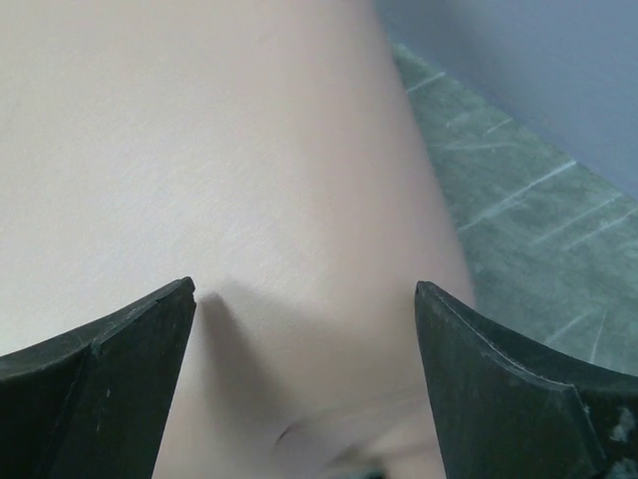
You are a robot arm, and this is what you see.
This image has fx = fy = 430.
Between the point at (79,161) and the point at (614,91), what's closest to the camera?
point at (79,161)

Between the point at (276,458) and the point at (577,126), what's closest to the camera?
point at (276,458)

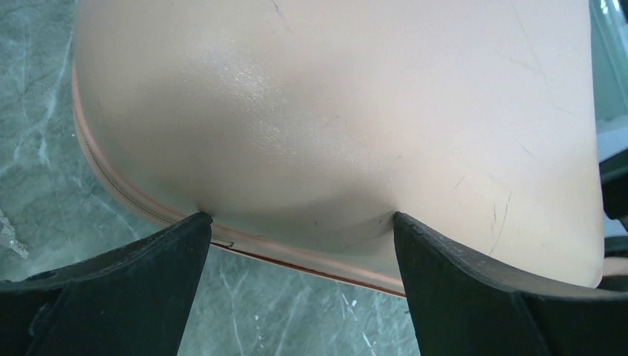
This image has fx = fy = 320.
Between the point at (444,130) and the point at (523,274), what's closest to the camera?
point at (523,274)

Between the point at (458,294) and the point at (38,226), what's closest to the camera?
point at (458,294)

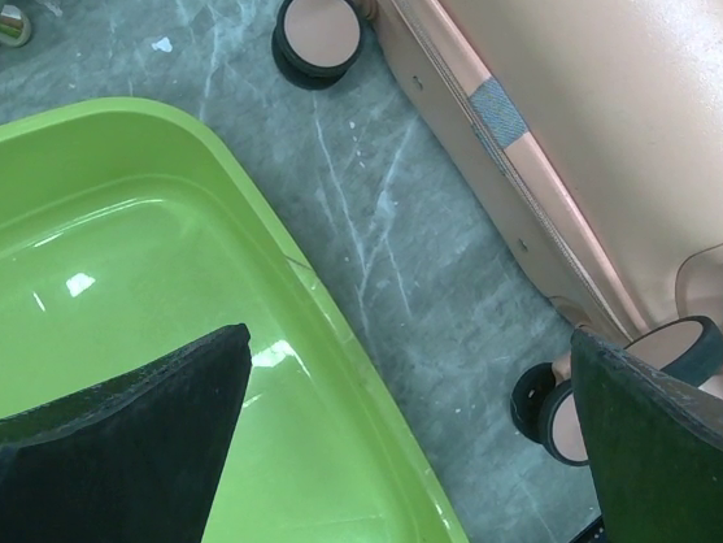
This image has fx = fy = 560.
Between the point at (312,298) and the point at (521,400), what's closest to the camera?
point at (312,298)

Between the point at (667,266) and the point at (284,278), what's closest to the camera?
point at (667,266)

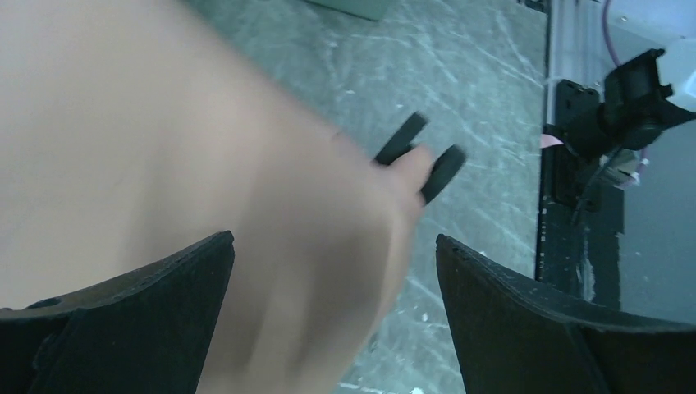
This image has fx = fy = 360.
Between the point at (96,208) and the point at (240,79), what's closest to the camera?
point at (96,208)

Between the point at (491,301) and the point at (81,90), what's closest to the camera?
point at (491,301)

